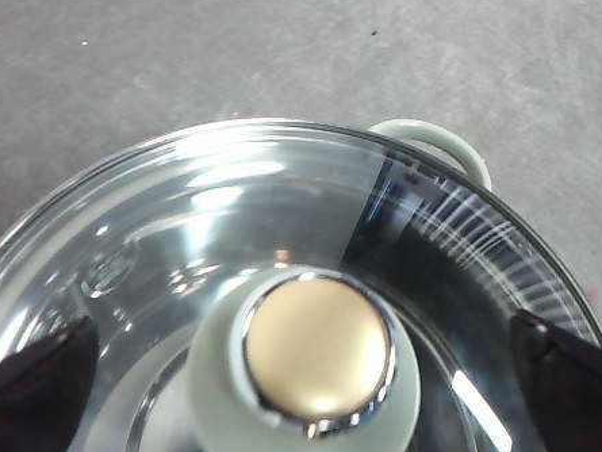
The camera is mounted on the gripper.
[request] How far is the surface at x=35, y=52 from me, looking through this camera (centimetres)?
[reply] 44.5 cm.
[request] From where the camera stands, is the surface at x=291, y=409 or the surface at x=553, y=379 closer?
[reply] The surface at x=553, y=379.
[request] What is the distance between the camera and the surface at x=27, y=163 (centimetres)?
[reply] 39.9 cm.
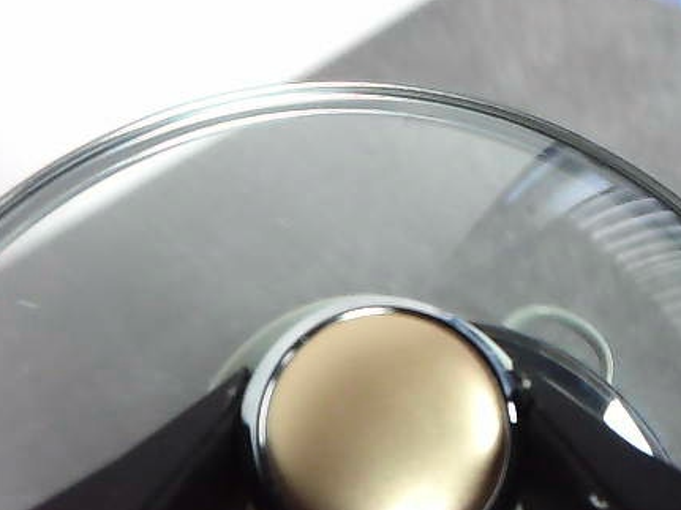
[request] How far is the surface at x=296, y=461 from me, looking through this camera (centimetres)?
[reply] 10.2 cm.
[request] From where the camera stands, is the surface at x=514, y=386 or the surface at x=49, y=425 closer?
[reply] The surface at x=514, y=386.
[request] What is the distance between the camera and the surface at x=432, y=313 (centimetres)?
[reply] 11.2 cm.
